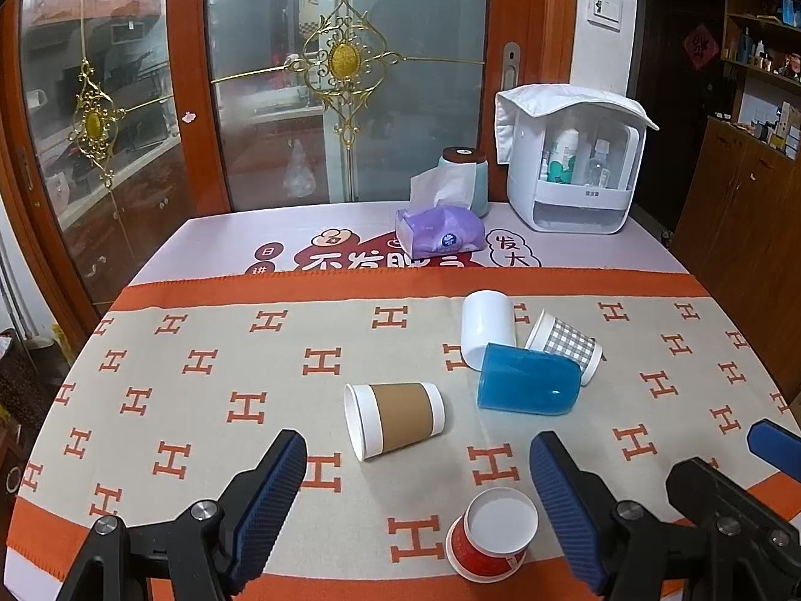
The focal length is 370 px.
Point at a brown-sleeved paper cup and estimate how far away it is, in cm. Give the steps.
Pixel: (387, 418)
Edge pixels: (390, 384), (400, 447)
Span in pixels = √((400 − 390)² + (447 − 384)²) = 64 px
Real span ≈ 6.2 cm
Distance = focal length × real span / span in pixels = 370 × 6.2 / 64 = 35.8 cm
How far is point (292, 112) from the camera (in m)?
0.693
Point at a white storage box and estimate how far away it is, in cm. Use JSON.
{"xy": [535, 112], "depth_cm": 55.0}
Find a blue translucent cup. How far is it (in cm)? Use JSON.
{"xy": [518, 380], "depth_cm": 36.8}
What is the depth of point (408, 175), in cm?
84.1
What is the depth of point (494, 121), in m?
0.734
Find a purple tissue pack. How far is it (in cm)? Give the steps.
Pixel: (447, 230)
Edge pixels: (437, 205), (443, 255)
Span in pixels = √((443 − 437)² + (255 − 205)²) = 50 px
Real span ≈ 8.9 cm
Distance = focal length × real span / span in pixels = 370 × 8.9 / 50 = 65.9 cm
